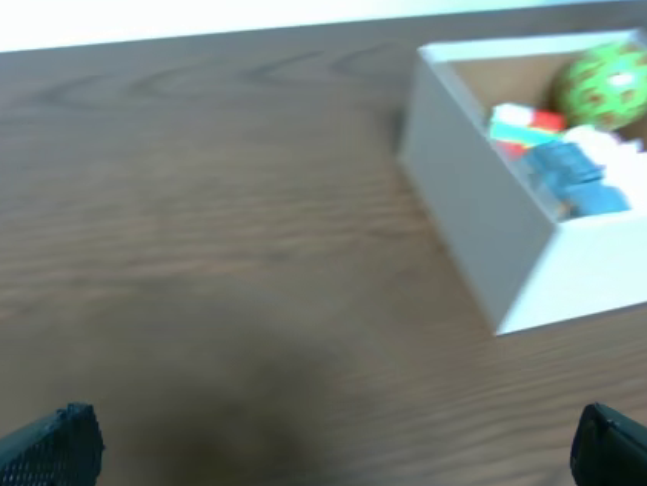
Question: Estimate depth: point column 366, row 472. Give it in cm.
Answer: 26.0 cm.

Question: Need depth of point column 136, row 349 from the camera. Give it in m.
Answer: 0.301 m.

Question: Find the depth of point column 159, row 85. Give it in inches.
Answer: 19.4 in.

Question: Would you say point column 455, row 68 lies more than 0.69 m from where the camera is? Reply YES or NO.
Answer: NO.

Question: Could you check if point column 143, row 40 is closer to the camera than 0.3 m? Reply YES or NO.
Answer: NO.

